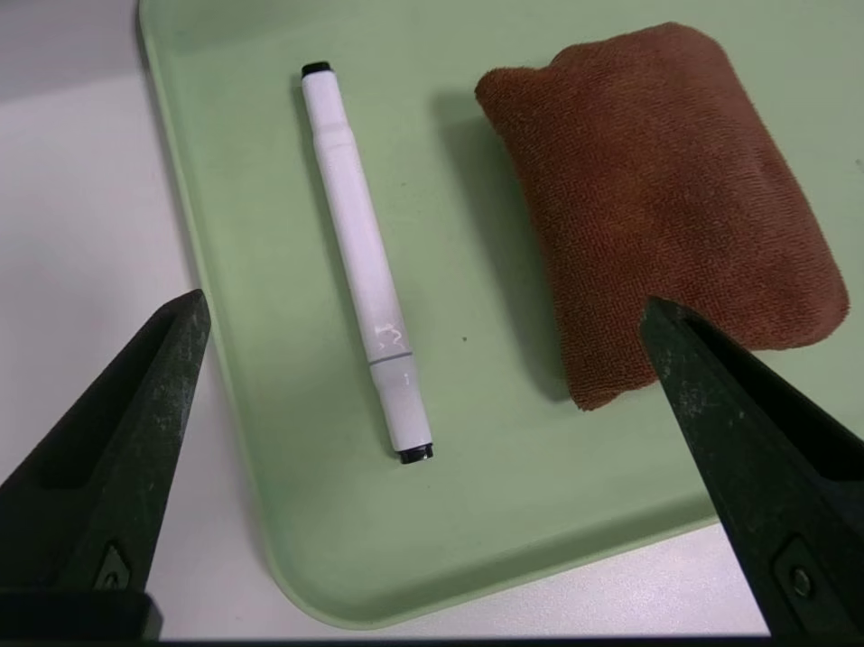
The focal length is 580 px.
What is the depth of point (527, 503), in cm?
21.1
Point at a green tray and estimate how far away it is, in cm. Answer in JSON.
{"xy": [235, 298], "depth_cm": 21.5}
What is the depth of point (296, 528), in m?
0.20
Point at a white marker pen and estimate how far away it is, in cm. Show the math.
Position in the image: (366, 263)
Edges: (313, 63), (416, 461)
Size in the image = √((416 − 313)² + (461 − 63)²) = 411 px
Physical size ≈ 15.0 cm
Distance from the camera = focal length × physical size / size in the image = 580 × 15.0 / 411 = 21.2 cm
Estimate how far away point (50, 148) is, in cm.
22.4
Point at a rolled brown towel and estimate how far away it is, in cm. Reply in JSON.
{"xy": [660, 199], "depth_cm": 17.9}
